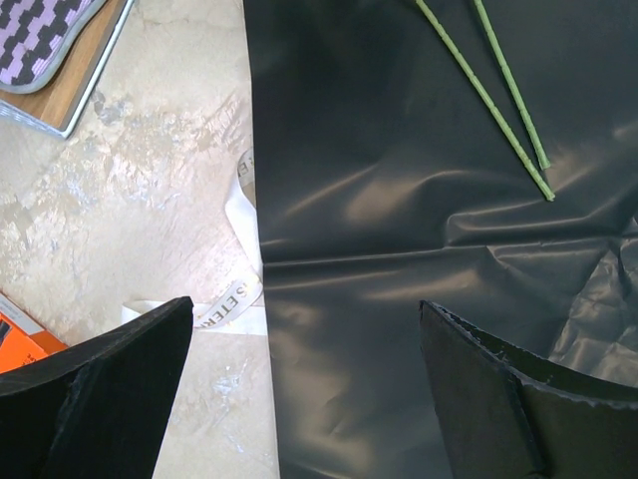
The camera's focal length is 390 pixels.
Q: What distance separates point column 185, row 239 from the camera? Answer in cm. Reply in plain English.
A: In camera coordinates, point column 185, row 239 has a depth of 34.4 centimeters.
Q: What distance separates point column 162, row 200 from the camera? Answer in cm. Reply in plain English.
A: In camera coordinates, point column 162, row 200 has a depth of 34.5 centimeters.
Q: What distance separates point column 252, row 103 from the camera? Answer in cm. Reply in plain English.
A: In camera coordinates, point column 252, row 103 has a depth of 33.5 centimeters.
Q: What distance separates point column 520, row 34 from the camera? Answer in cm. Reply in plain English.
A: In camera coordinates, point column 520, row 34 has a depth of 31.6 centimeters.
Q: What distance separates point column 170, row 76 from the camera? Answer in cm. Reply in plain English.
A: In camera coordinates, point column 170, row 76 has a depth of 34.1 centimeters.
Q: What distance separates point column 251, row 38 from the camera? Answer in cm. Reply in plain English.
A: In camera coordinates, point column 251, row 38 has a depth of 33.3 centimeters.
